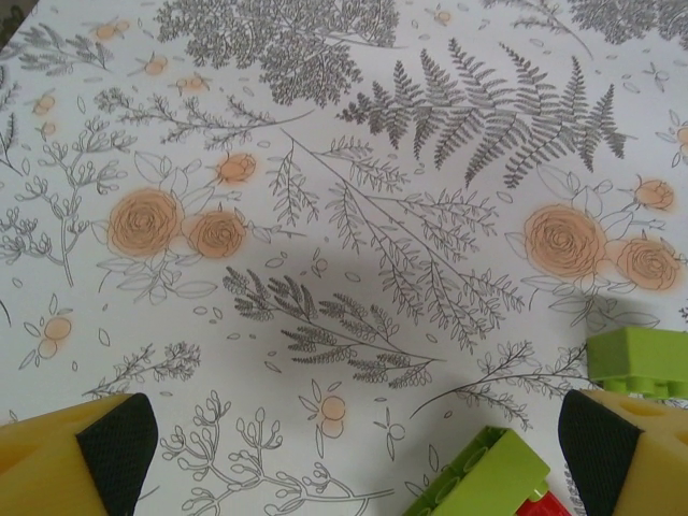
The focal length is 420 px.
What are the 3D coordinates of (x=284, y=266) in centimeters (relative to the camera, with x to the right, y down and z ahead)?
(-3.2, 0.4, 21.0)

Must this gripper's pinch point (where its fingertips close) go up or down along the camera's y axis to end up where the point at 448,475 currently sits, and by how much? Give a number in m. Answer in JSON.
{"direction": "down", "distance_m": 0.054}

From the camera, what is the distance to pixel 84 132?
0.241 m

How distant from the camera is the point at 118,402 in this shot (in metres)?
0.084

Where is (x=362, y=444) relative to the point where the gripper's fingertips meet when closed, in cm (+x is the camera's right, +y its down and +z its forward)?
(0.5, 4.6, 8.7)

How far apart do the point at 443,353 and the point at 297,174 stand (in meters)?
0.119

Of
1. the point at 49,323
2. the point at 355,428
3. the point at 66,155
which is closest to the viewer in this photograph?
the point at 355,428

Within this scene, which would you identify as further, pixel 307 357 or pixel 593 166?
pixel 593 166

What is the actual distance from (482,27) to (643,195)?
0.452ft

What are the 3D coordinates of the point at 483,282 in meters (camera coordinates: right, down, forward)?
(0.066, 0.011, 0.203)

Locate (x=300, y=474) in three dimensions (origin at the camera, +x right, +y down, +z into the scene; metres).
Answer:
(-0.020, 0.092, 0.178)

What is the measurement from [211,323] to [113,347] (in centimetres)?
4.8

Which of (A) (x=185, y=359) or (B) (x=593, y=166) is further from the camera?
(B) (x=593, y=166)

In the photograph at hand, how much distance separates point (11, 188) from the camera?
23.0 centimetres

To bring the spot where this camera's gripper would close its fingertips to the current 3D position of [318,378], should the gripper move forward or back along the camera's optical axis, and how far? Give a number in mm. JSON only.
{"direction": "forward", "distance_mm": 97}

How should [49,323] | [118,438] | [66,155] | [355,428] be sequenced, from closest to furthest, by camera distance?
[118,438] < [355,428] < [49,323] < [66,155]

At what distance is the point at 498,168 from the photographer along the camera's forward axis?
0.224m

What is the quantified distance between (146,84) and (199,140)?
56 mm

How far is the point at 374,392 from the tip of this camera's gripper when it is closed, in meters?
0.098

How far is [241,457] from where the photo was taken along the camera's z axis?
18.1cm

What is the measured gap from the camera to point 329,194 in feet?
0.729

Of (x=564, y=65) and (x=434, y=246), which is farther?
(x=564, y=65)

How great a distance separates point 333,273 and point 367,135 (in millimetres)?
82

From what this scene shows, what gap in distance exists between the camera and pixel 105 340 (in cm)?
20.0

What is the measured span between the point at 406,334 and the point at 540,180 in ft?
0.362

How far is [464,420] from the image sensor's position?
0.183 metres

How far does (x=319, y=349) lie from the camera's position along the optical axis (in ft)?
0.640
